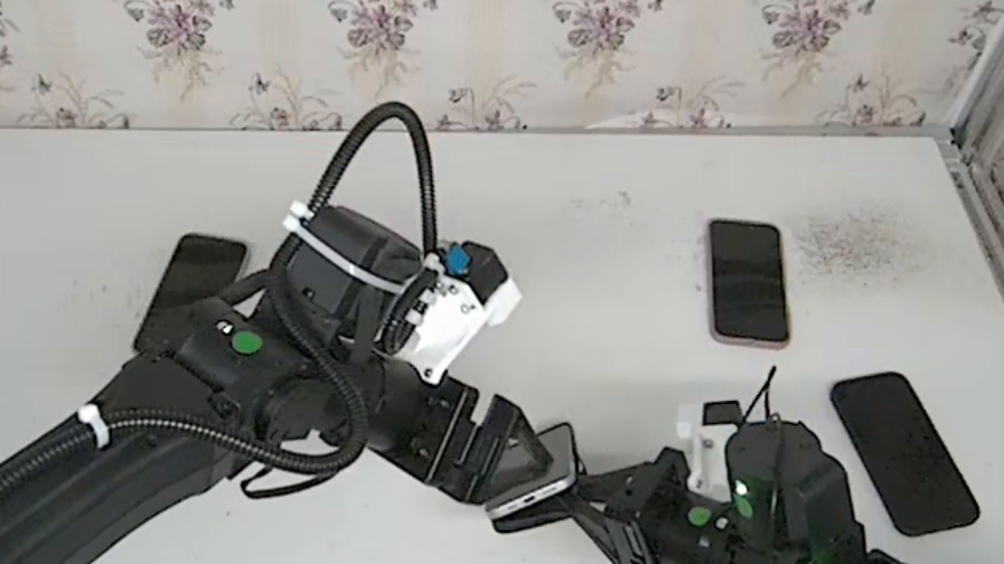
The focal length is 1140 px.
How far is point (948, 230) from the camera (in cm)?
118.4
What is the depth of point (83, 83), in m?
1.235
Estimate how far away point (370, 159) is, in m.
0.646
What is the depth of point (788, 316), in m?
1.087
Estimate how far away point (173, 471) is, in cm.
53.2
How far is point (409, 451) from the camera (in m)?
0.695
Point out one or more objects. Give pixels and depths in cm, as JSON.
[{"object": "dark phone at right", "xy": [742, 257], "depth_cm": 113.7}]
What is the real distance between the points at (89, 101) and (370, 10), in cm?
32.9
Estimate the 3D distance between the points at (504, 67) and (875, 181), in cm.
42.8
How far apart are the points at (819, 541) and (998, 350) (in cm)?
54.0
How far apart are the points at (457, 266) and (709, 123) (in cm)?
67.2
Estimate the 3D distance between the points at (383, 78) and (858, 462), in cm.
61.3
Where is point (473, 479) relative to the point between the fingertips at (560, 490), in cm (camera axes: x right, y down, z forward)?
-7.5, -4.4, -17.2
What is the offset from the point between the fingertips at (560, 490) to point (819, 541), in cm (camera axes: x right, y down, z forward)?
12.7, -1.0, -18.5
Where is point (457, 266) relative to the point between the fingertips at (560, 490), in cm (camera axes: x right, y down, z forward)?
-8.3, -17.0, -13.3
